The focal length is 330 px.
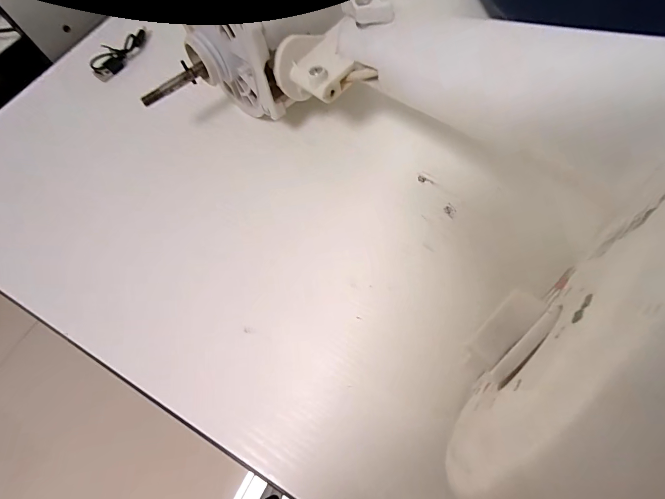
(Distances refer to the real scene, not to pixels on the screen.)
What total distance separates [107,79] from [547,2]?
389 mm

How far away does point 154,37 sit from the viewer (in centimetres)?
33.8

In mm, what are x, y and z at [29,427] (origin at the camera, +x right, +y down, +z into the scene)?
(-843, 494, 919)

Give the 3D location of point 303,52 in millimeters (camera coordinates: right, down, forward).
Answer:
(-19, -133, 223)

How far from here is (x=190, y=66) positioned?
248mm

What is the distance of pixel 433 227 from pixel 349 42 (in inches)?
5.44

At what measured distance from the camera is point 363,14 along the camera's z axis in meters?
0.198

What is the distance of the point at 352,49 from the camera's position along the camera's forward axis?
210 mm

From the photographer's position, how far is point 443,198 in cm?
25.6

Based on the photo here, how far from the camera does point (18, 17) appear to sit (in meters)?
0.332

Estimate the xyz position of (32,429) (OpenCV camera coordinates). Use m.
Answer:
(-0.840, 0.502, 0.923)

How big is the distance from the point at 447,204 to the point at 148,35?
34.1cm

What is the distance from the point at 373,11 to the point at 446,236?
0.153 metres

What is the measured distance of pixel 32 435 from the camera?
919 millimetres

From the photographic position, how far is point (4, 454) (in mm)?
862

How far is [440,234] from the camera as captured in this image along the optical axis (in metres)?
0.247

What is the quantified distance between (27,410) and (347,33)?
129.4 cm

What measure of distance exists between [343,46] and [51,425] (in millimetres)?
1272
